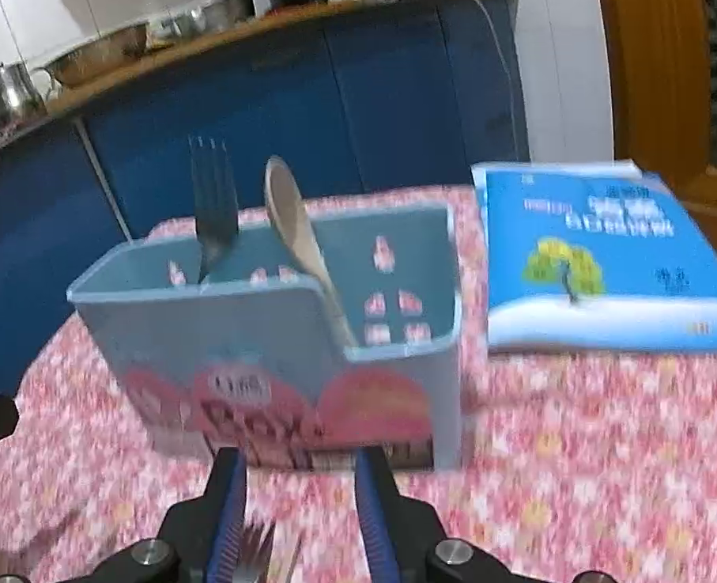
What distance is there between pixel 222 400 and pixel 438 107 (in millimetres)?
1030

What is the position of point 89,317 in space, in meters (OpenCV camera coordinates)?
(-0.134, 0.011, 0.217)

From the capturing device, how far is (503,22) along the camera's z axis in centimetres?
121.3

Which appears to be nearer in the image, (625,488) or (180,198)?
(625,488)

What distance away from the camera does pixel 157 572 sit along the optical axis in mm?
63

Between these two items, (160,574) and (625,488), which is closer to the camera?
(160,574)

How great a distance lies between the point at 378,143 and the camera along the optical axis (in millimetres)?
974

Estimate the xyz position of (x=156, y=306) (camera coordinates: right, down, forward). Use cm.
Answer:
(-8.6, 0.5, 19.5)

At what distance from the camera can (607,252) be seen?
332mm

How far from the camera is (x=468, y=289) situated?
0.343 metres

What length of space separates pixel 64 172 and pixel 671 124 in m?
1.331

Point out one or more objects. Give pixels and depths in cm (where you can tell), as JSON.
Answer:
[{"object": "blue book", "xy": [603, 256], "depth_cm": 32.9}, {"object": "wooden spoon", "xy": [303, 240], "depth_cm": 21.9}, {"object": "steel fork", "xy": [244, 580]}, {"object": "dark fork", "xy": [212, 207], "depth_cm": 23.4}, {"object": "pink flowered tablecloth", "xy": [612, 486], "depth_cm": 18.8}, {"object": "light blue utensil holder", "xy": [287, 359], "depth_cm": 19.6}]

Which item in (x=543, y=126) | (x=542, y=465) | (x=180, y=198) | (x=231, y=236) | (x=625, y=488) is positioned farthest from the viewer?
(x=543, y=126)

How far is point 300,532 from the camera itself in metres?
0.204

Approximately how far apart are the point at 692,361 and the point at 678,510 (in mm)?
102

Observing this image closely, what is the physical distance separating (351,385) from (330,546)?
0.245 feet

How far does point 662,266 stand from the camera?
310 mm

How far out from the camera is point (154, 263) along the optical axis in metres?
0.265
